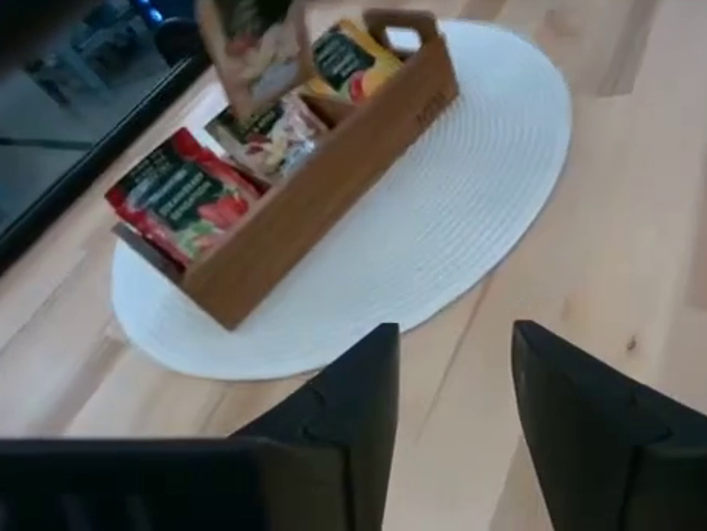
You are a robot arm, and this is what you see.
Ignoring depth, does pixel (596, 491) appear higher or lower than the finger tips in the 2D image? lower
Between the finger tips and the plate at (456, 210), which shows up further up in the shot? the plate at (456, 210)
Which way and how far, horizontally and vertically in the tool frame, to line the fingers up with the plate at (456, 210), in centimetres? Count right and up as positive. (2, -2)
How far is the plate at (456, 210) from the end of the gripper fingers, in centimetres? 20
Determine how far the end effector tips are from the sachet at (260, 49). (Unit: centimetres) 22
